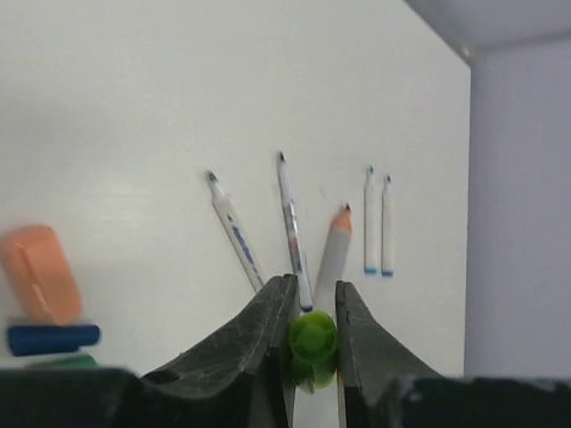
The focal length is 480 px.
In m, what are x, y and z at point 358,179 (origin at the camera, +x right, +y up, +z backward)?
(0.073, 0.034, -0.477)

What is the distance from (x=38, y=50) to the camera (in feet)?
0.77

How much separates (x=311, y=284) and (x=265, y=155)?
0.12 metres

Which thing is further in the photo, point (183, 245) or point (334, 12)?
point (334, 12)

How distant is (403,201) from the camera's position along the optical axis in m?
0.56

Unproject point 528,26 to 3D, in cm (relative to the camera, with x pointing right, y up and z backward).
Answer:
(37.6, 29.1, -71.3)

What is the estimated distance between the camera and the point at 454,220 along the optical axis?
0.72m

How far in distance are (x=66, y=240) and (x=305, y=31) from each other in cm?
26.1

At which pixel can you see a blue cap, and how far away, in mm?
[51, 337], 227 mm

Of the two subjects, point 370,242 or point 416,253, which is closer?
point 370,242

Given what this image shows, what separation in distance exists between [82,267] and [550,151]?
2.433 feet

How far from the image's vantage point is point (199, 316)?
1.022 feet

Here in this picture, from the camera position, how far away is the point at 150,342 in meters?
0.28

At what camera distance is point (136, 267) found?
0.28 meters

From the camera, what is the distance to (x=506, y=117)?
793 mm

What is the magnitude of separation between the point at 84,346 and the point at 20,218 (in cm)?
6.9

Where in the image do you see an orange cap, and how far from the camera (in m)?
(38, 273), 0.216 m

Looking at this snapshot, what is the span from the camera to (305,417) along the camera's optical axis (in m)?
0.41

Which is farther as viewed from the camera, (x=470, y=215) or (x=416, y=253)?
(x=470, y=215)

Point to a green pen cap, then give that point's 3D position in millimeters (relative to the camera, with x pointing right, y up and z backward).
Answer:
(315, 350), at (7, -32, -112)
